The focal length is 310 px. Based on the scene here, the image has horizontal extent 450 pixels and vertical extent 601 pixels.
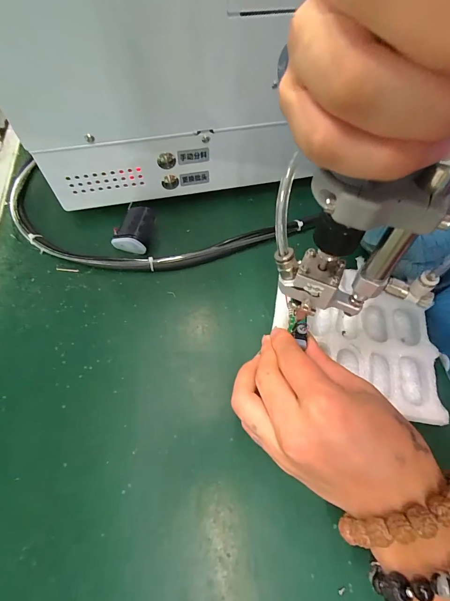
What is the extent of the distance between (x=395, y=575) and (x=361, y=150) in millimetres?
204

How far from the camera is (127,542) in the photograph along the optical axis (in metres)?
0.200

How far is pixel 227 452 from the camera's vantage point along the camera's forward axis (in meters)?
0.229

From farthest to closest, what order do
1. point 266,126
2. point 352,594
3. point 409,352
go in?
point 266,126 → point 409,352 → point 352,594

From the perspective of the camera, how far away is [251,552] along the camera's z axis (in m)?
0.200

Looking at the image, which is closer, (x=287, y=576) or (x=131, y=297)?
(x=287, y=576)

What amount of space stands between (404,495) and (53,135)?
0.420 meters

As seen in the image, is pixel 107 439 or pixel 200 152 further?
pixel 200 152

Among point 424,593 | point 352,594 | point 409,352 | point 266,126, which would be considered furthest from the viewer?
point 266,126

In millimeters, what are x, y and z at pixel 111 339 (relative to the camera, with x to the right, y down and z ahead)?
(-98, 33, 268)

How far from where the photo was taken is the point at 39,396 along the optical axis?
0.244 m

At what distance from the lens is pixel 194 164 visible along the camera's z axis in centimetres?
30.2

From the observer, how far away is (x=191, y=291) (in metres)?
0.293

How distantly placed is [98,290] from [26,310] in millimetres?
64

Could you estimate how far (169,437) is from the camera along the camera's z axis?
0.232 m

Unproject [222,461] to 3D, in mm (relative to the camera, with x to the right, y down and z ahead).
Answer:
(-2, 117, 226)

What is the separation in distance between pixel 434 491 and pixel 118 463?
0.197m

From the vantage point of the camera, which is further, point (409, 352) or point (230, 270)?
point (230, 270)

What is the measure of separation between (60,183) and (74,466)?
0.241 meters

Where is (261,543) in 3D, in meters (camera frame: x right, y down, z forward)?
(0.024, 0.158, 0.203)

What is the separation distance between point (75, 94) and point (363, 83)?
1.018 feet

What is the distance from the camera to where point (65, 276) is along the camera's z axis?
0.976 feet

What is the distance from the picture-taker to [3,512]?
0.207m
